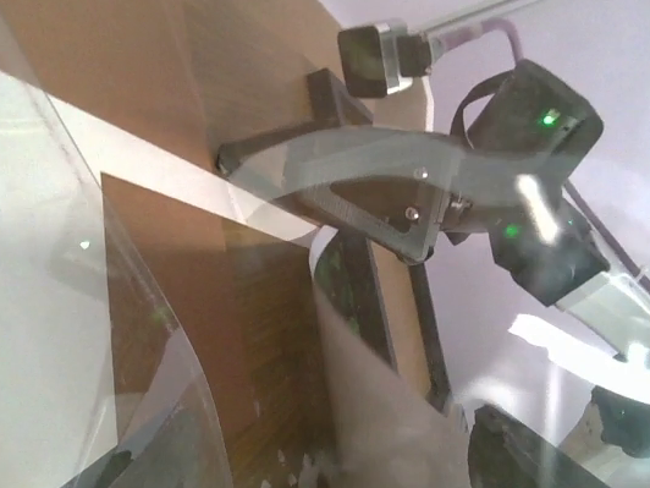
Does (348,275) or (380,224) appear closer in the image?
(380,224)

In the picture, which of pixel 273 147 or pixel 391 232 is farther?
pixel 273 147

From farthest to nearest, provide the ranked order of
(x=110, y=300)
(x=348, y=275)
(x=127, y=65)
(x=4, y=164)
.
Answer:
(x=348, y=275) > (x=127, y=65) > (x=110, y=300) > (x=4, y=164)

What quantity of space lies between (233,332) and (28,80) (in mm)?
154

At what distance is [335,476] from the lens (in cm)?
34.8

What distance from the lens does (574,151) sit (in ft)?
1.016

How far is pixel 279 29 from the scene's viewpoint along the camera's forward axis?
1.494 feet

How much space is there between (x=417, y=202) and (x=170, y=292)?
0.427ft

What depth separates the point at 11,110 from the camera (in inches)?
6.81

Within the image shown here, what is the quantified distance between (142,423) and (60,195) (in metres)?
0.096

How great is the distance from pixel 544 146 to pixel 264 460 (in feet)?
0.842

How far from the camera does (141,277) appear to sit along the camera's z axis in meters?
0.212

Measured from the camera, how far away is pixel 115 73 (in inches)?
9.04

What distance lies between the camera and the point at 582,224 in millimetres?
355

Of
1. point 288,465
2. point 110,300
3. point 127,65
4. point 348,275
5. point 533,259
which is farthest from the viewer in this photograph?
point 348,275

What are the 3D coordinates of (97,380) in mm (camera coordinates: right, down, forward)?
(-85, 51, 177)

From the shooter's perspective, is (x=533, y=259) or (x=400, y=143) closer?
(x=400, y=143)

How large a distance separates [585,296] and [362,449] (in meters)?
0.207

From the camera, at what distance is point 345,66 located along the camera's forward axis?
30.0 centimetres

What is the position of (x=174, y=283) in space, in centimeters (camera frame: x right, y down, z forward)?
(-7.3, 1.9, 23.3)

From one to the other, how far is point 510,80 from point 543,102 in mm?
29

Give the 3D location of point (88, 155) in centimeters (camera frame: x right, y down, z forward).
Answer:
(-9.9, -3.7, 20.2)

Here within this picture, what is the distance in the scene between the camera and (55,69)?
0.197 meters
